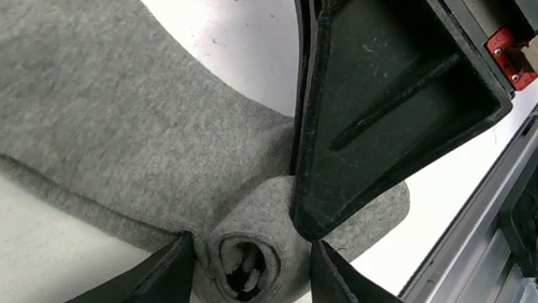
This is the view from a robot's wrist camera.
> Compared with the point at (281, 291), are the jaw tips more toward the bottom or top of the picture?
top
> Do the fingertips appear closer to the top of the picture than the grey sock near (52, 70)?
no
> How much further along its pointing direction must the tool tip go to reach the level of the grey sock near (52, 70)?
about 41 millimetres
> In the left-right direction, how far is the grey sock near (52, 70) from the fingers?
68 millimetres to the left
